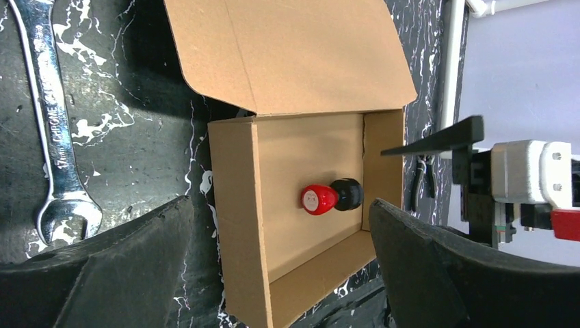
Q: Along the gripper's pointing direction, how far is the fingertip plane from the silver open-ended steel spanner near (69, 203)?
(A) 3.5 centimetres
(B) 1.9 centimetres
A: B
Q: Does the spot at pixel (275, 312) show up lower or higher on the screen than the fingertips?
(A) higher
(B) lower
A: B
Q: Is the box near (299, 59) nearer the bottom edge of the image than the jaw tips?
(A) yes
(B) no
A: B
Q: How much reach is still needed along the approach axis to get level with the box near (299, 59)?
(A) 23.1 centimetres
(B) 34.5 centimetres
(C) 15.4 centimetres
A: C
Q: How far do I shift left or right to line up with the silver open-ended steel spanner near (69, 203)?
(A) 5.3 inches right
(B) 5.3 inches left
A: B
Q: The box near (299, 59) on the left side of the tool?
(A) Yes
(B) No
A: B
